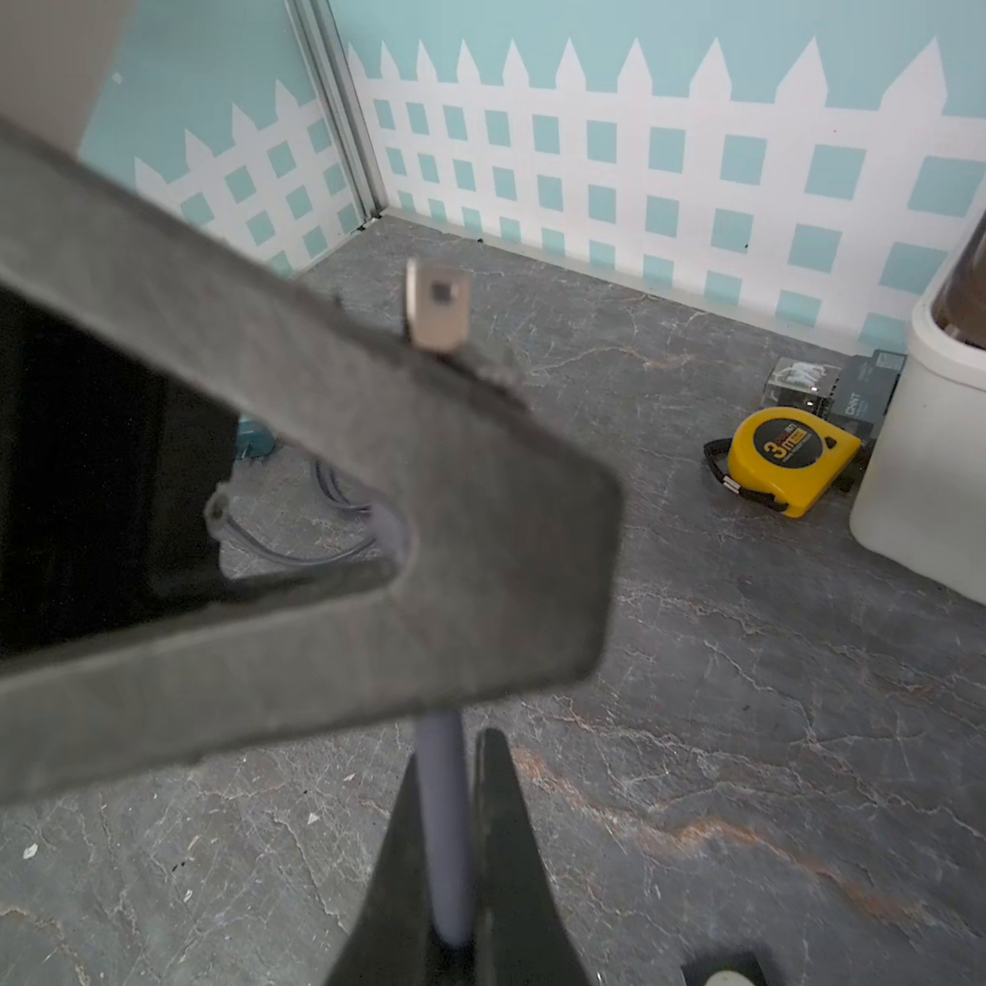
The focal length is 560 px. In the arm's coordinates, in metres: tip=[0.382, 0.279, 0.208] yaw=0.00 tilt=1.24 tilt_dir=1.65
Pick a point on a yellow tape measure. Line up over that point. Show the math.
Yellow tape measure: at (785, 451)
Spot straight below the gripper: (552, 946)
Offset right in the picture ≈ 0.159 m
Offset up in the picture ≈ 0.200 m
Picture right, in the arm's axes = (cos(yaw), sin(yaw)) = (cos(0.00), sin(0.00)) = (1.000, 0.000)
Picture up, in the arm's axes = (-sin(yaw), cos(yaw)) = (0.000, 1.000)
Move = offset right · picture right + offset up · picture up = 0.159 · (1.000, 0.000) + 0.200 · (0.000, 1.000) = (0.159, 0.200) m
Target = tip + move = (0.382, 0.279) + (0.159, 0.200) = (0.541, 0.479) m
Length of the move = √(0.159² + 0.200²) = 0.256 m
Lined up before the move (within 0.02 m)? 0.256 ≥ 0.02, so no
